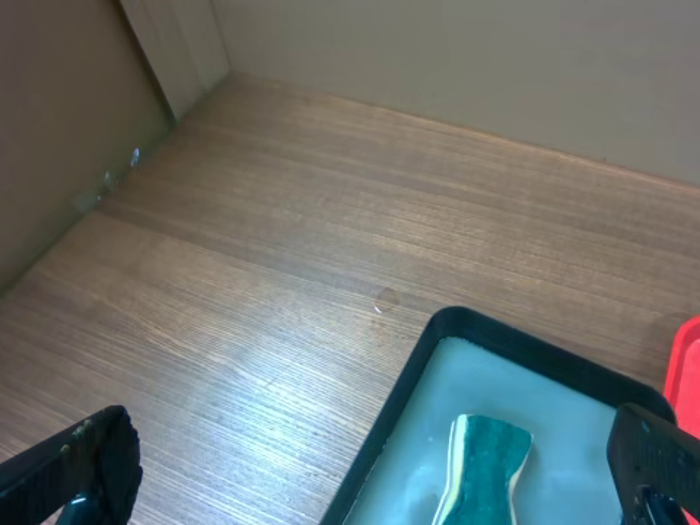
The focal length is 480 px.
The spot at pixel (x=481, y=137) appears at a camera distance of 0.558 meters.
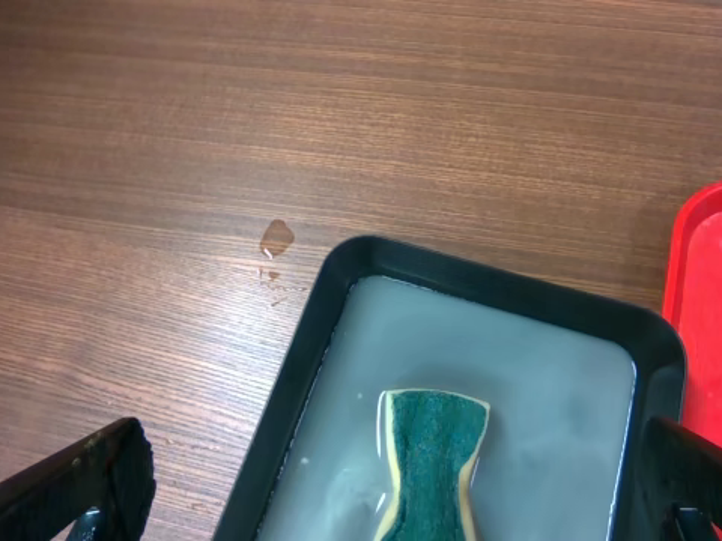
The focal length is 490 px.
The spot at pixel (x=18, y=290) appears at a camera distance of 0.342 meters.
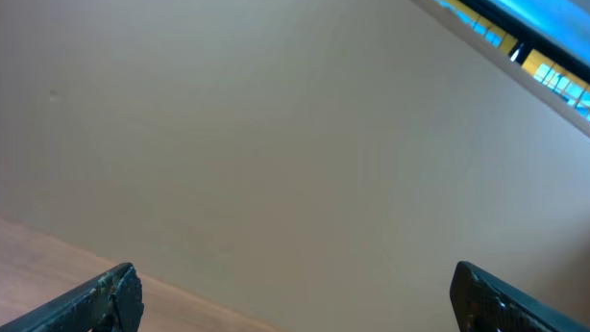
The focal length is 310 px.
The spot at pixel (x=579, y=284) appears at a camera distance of 0.787 meters.
